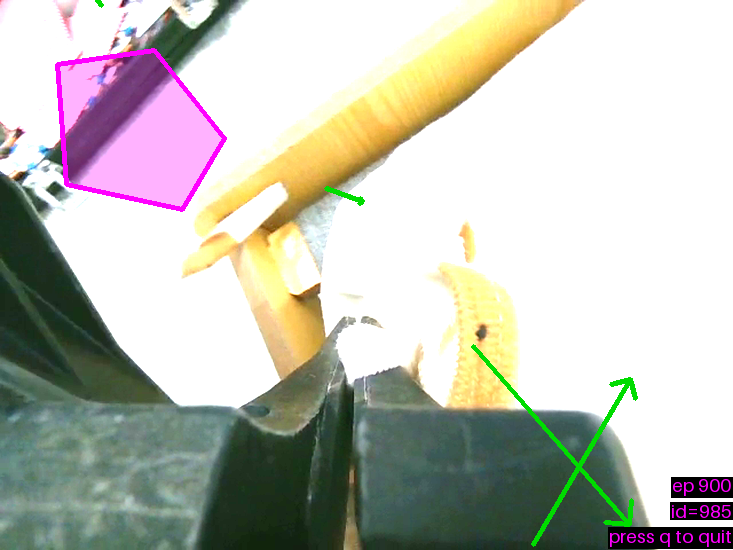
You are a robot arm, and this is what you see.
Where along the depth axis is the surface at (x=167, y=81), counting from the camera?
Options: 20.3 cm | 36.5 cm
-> 36.5 cm
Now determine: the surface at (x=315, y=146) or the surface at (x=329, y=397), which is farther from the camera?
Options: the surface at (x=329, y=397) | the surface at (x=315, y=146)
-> the surface at (x=315, y=146)
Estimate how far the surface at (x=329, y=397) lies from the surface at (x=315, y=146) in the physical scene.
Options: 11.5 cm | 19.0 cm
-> 11.5 cm
